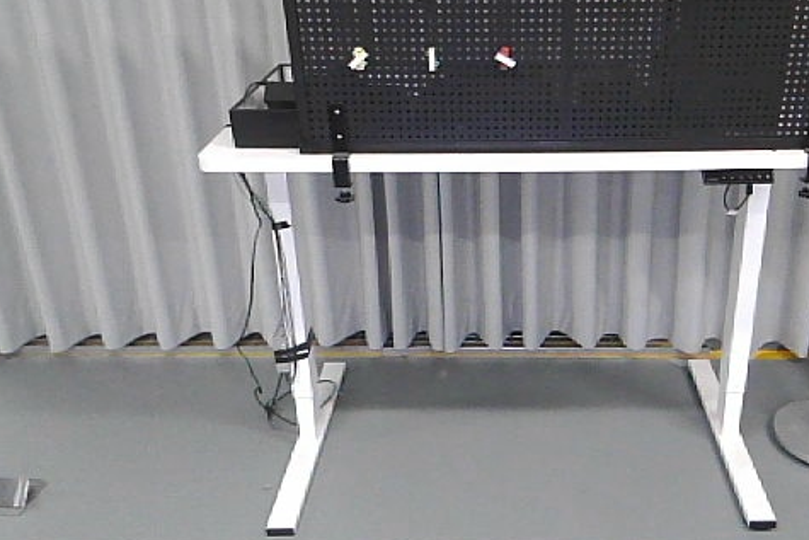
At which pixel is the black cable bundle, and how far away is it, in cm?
(269, 334), 248.0 cm
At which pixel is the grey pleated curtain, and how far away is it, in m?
(116, 24), 2.141 m
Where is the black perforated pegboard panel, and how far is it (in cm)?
(443, 17), 141.9 cm
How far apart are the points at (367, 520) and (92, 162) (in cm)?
127.1
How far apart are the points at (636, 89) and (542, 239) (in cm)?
89.0
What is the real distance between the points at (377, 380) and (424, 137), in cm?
106.2
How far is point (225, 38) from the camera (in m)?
2.176
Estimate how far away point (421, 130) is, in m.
1.491
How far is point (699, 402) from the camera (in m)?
2.267
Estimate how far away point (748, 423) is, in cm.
219.7
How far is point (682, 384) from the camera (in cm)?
233.4
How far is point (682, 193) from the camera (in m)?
2.269
